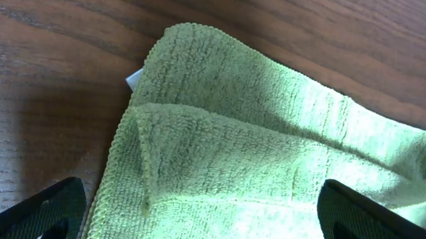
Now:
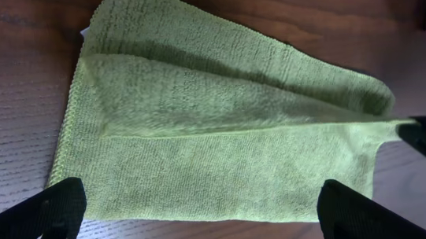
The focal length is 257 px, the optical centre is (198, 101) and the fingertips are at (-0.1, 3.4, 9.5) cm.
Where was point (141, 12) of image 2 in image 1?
[204, 53]
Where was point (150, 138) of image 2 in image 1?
[201, 209]
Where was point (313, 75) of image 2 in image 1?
[371, 131]
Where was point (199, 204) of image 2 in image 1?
out of view
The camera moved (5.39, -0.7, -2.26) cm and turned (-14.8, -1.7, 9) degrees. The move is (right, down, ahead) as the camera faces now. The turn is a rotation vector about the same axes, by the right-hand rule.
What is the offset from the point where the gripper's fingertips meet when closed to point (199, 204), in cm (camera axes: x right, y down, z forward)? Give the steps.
Match in image 1: out of view, so can't triangulate
Estimated depth ≈ 20.0 cm
Right of the camera = (x − centre x) × depth ÷ focal length = (199 − 198) × 20.0 ÷ 257 = 0.1 cm
Down from the camera = (y − centre y) × depth ÷ focal length = (204 − 101) × 20.0 ÷ 257 = 8.0 cm
From the fingertips = (right, down, depth) − fingertips = (0.1, 8.0, 20.0) − (-0.1, 3.4, 9.5) = (0.2, 4.6, 10.5) cm
Is that point where the fingertips would close? no
